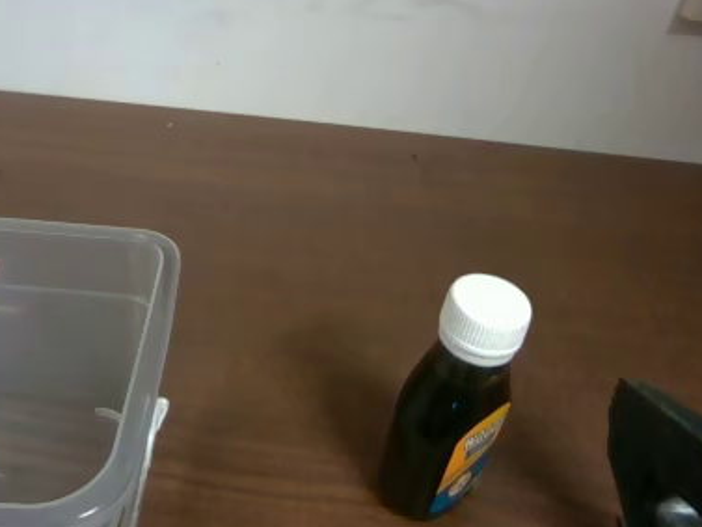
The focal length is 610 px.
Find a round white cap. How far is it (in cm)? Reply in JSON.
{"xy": [486, 306], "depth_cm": 21.3}
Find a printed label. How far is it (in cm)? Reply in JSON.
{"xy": [470, 455], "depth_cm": 24.1}
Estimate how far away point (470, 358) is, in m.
0.215
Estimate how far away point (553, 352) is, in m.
0.359
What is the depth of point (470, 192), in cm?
52.2
